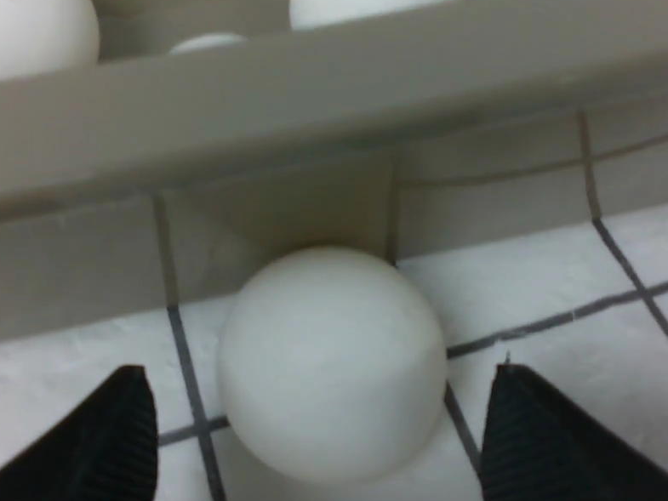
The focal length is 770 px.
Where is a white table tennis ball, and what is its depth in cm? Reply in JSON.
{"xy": [332, 361], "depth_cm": 12.7}
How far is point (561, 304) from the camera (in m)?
0.17
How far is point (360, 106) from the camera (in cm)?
7.8
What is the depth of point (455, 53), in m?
0.08
